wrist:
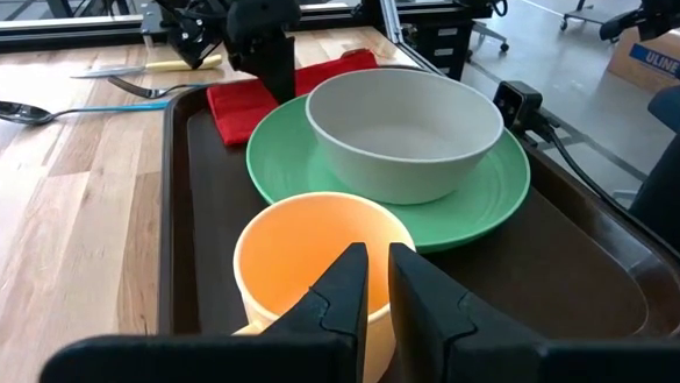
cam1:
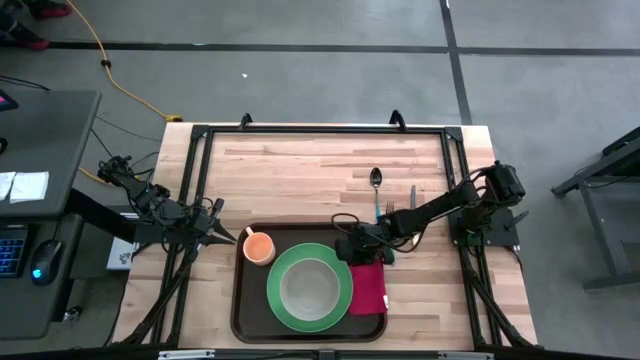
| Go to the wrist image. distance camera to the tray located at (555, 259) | 0.298 m |
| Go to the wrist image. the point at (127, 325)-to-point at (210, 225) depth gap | 0.074 m |
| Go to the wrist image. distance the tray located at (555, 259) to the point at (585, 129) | 2.434 m |
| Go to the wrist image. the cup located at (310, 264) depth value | 0.230 m |
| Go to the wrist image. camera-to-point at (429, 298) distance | 0.072 m |
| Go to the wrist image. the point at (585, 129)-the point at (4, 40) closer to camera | the point at (4, 40) |
